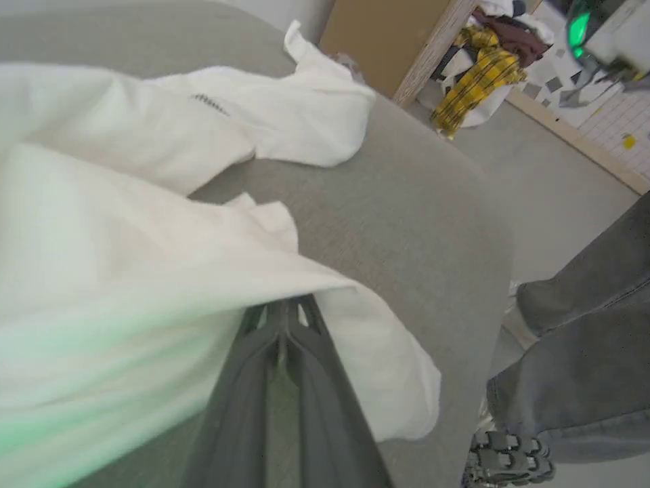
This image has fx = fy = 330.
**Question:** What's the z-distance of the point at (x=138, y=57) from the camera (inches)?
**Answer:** 10.4

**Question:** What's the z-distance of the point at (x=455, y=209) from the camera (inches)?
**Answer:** 12.1

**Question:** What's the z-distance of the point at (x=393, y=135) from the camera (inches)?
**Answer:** 13.8

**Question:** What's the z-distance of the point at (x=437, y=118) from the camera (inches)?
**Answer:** 55.4

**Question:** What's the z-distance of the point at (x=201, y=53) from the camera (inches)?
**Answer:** 12.3

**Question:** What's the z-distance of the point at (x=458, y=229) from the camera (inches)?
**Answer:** 11.4

